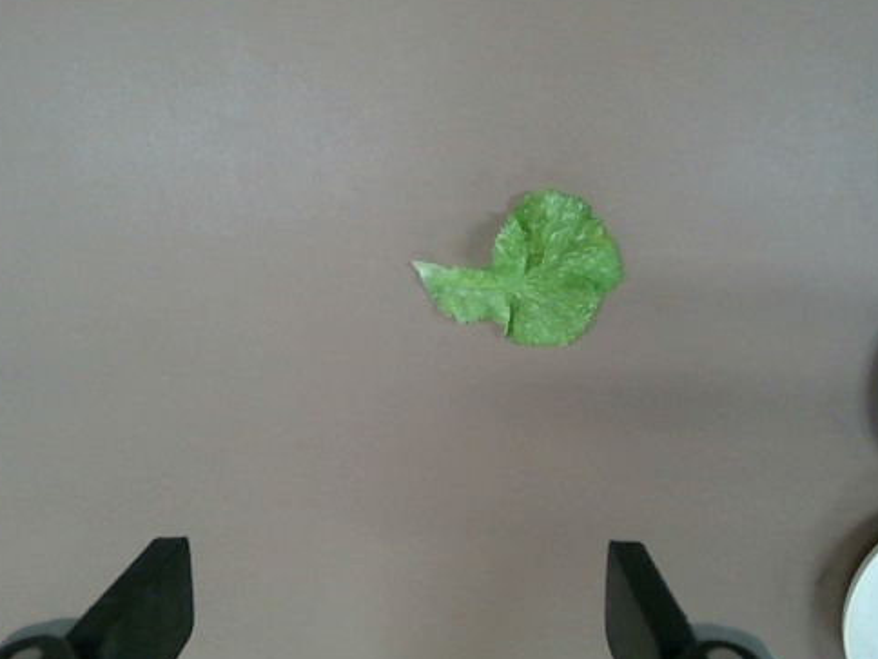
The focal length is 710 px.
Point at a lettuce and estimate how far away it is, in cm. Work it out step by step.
Location: (528, 273)
Edges: (460, 322), (607, 232)
Apparent size = sqrt((607 - 460)**2 + (322 - 232)**2) = 172 px
Physical size ~ 14.4 cm
Distance = focal length * physical size / apparent size = 710 * 14.4 / 172 = 59.4 cm
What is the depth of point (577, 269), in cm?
58.5
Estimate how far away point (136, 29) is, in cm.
57.0
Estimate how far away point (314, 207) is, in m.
0.592
